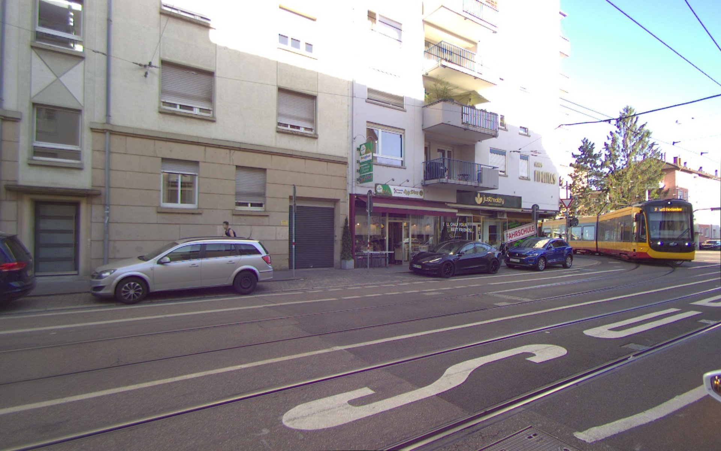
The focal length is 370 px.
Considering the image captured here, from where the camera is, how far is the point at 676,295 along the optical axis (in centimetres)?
908

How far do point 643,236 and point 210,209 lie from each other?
21.9 metres

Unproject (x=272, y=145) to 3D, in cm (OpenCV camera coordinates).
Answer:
(-360, -314, 1466)

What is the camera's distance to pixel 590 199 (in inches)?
2334

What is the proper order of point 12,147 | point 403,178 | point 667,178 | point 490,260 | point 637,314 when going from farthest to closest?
point 667,178 > point 403,178 > point 490,260 > point 12,147 > point 637,314

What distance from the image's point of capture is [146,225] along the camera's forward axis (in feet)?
40.4

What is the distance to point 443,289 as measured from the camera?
9996mm

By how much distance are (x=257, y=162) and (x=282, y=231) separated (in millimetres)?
2748

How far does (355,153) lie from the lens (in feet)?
55.5

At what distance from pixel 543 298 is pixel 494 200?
1495 cm

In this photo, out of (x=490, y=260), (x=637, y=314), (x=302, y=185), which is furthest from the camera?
(x=490, y=260)

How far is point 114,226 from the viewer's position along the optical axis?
38.8 feet

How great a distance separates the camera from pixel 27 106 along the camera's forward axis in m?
10.7

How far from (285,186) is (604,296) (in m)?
11.3

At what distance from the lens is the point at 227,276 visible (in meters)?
10.0

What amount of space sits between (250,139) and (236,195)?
2.15 metres

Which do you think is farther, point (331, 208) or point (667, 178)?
point (667, 178)

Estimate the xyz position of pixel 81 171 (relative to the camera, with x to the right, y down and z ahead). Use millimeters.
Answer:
(-8698, -1689, 11402)

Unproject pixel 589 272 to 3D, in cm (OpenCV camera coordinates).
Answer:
(894, 167, 1460)

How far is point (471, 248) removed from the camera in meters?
15.9

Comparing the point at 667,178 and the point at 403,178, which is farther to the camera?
the point at 667,178

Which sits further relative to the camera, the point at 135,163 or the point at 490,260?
the point at 490,260

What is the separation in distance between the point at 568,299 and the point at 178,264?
9.40 metres
